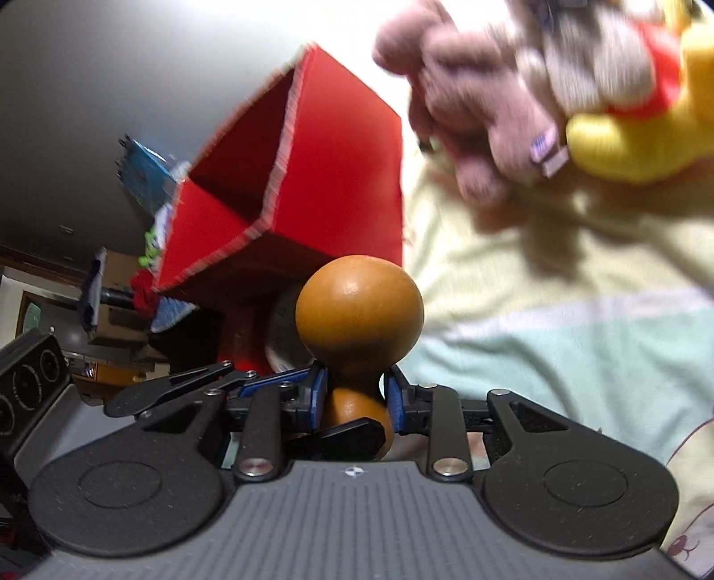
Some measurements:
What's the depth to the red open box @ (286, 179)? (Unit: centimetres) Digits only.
19.2
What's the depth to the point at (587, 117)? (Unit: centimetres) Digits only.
12.9
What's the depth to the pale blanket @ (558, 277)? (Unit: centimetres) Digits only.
18.2
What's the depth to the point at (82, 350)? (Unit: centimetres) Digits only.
302.4
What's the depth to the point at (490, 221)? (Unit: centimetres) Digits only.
22.4
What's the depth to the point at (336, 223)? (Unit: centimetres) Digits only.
21.9
